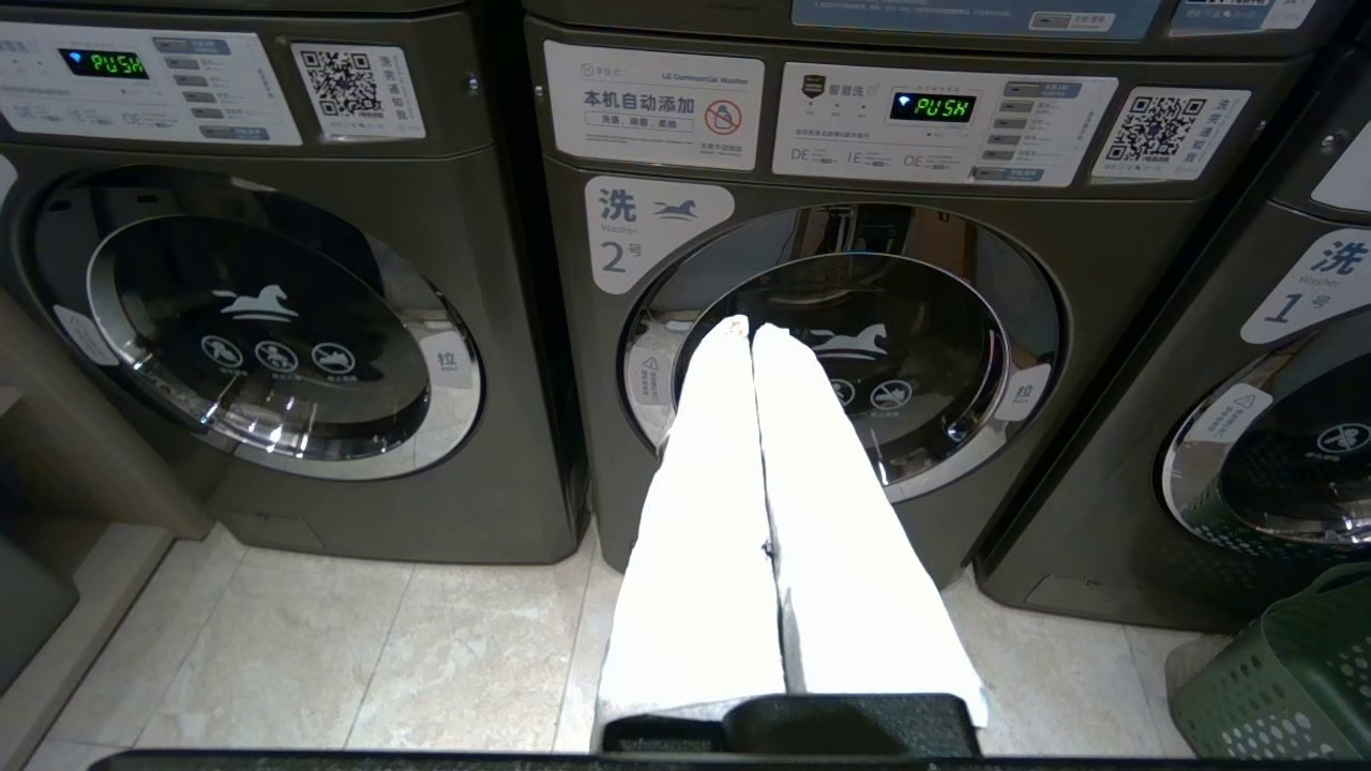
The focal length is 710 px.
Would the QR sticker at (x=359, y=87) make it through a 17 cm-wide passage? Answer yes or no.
Yes.
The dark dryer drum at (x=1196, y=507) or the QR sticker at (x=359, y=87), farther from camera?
The dark dryer drum.
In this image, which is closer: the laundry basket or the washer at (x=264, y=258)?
The washer is the nearer one.
